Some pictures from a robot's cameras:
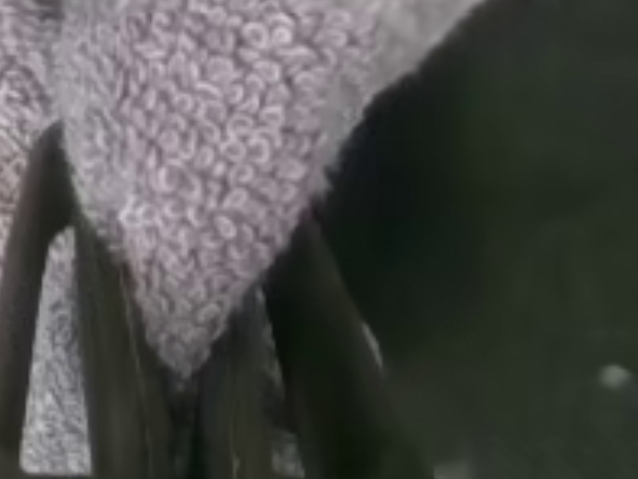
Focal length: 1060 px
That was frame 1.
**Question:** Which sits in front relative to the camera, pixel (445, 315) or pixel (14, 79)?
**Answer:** Pixel (445, 315) and pixel (14, 79) differ in depth, and the closer of them is pixel (14, 79).

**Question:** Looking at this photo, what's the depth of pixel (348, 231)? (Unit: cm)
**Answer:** Pixel (348, 231) is at a depth of 14.0 cm.

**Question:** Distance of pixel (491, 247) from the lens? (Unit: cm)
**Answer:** Along the camera's viewing axis, pixel (491, 247) is 14.2 cm out.

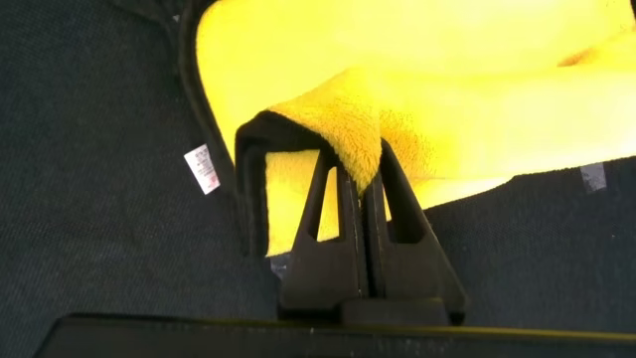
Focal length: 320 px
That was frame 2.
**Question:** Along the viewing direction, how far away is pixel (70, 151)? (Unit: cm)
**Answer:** The image puts pixel (70, 151) at a depth of 16.0 cm.

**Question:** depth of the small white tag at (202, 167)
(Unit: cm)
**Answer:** The range from the camera to the small white tag at (202, 167) is 17.4 cm.

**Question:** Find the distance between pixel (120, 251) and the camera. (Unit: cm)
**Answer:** Pixel (120, 251) sits 16.9 cm from the camera.

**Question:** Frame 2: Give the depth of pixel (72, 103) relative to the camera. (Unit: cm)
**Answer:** From where the picture was taken, pixel (72, 103) is about 15.9 cm away.

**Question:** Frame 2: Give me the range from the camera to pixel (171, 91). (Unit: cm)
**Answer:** The image puts pixel (171, 91) at a depth of 16.8 cm.

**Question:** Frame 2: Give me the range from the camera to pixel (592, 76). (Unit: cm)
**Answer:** The image puts pixel (592, 76) at a depth of 16.9 cm.

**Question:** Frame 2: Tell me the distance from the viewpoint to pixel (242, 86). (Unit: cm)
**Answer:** The camera sees pixel (242, 86) at a depth of 17.3 cm.

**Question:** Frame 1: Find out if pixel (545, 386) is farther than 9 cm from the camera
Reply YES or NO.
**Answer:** YES

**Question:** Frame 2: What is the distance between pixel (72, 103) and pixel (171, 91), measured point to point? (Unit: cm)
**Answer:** In the real scene, pixel (72, 103) and pixel (171, 91) are separated by 4.8 cm, point to point.

